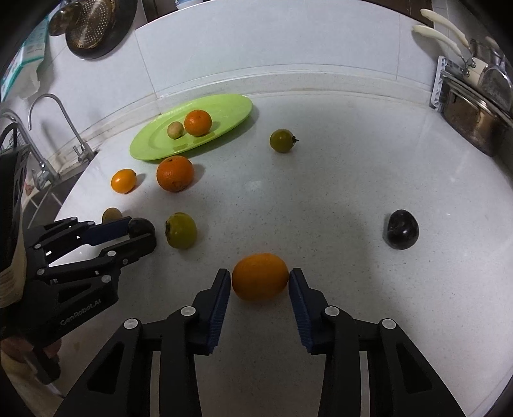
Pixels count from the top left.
<question>If the green plate at pixel 228,110 were pushed to the orange at pixel 260,275, would it move closer to the viewer or farther from the viewer?</question>
<answer>closer</answer>
<question>Which horizontal direction in the frame leads the small pale fruit at pixel 175,129 to the orange at pixel 260,275?</question>
<answer>right</answer>
<question>is the orange at pixel 260,275 more than 1.5 cm across
Write 1 for yes and 0 for no.</question>
<answer>1</answer>
